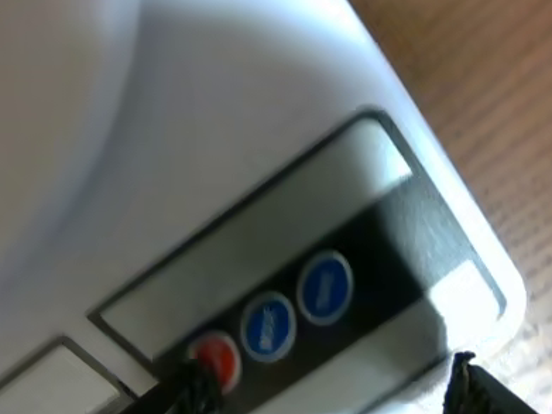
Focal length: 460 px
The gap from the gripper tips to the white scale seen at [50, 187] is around 64 mm.
